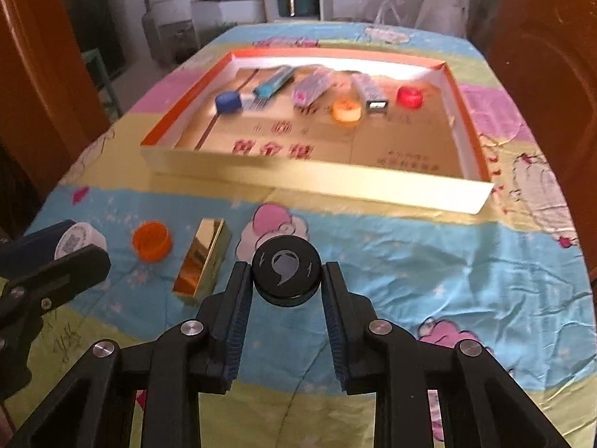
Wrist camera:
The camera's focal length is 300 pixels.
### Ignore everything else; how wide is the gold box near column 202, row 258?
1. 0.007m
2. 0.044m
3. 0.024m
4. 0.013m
3

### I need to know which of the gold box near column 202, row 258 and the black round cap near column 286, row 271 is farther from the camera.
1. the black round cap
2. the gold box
2

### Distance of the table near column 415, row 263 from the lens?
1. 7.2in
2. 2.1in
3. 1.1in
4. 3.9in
1

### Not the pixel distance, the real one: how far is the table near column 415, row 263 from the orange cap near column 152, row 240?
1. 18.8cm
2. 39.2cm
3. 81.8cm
1

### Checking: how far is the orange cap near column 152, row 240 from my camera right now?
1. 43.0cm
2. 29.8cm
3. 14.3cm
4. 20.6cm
4

